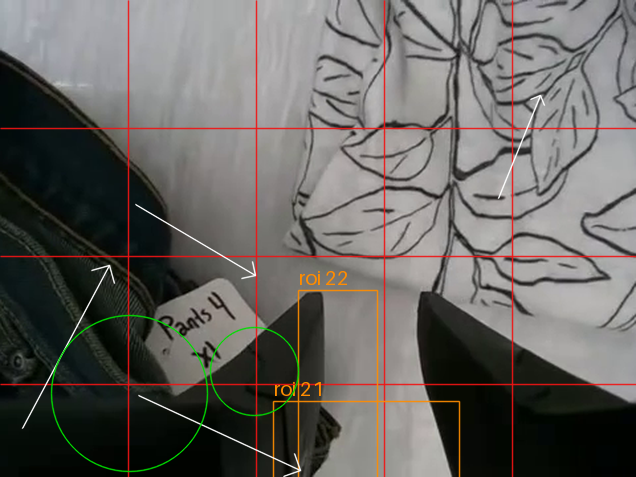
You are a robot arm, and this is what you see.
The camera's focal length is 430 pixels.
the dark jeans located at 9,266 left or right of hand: left
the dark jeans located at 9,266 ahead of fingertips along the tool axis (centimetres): 0.6
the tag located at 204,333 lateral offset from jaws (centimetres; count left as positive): +5.3
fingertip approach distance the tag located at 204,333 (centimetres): 3.3
